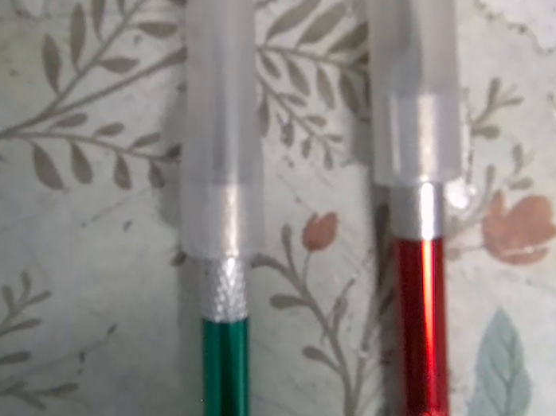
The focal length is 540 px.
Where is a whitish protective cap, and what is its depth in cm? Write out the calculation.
Pixel: (210, 192)
Opposite edges: (186, 95), (256, 95)
Size in the image = 256 − 186 = 70 px
Actual size ≈ 1.0 cm
Distance from the camera = focal length × actual size ÷ size in the image = 540 × 1.0 ÷ 70 = 7.7 cm
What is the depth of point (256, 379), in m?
0.09
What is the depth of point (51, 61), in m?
0.08
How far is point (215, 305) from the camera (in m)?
0.08
